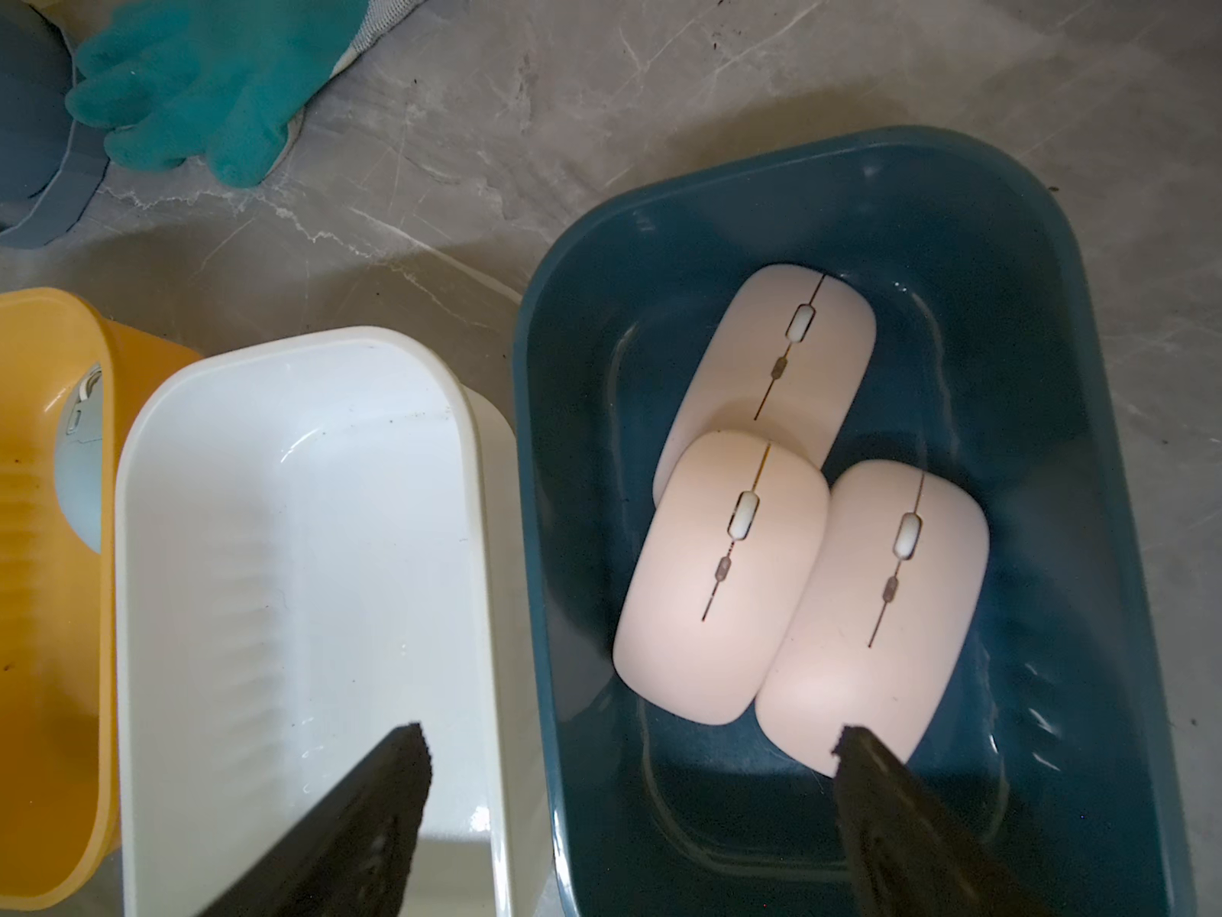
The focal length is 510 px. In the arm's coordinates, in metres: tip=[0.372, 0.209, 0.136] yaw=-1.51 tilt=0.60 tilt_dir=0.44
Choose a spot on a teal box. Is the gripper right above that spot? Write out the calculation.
Teal box: pixel (1059, 475)
Going straight down, the gripper lands at: (679, 637)
Gap right in the picture ≈ 0.111 m
Gap up in the picture ≈ 0.052 m
Picture right, in the arm's axes = (cos(yaw), sin(yaw)) = (cos(-1.51), sin(-1.51)) = (0.061, -0.998)
Picture up, in the arm's axes = (-sin(yaw), cos(yaw)) = (0.998, 0.061)
Move = gap right * picture right + gap up * picture up = 0.111 * (0.061, -0.998) + 0.052 * (0.998, 0.061) = (0.059, -0.108) m
Goal = tip + move = (0.372, 0.209) + (0.059, -0.108) = (0.431, 0.101) m
Distance to move = sqrt(0.059^2 + (-0.108)^2) = 0.123 m
Lined up (within 0.02 m)? 0.123 >= 0.02, so no
